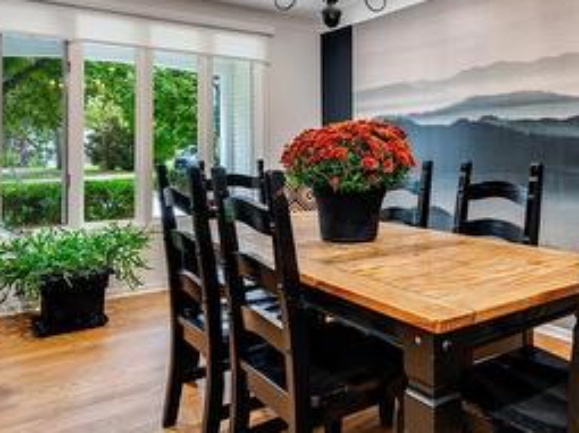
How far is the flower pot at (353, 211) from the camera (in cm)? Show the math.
Opposite edges: (312, 195), (385, 195)
Actual size ≈ 28.3 cm
Size in pixels = 385 − 312 = 73 px
Focal length ≈ 550 px
Depth = focal length × actual size ÷ size in pixels = 550 × 28.3 ÷ 73 = 213.2 cm
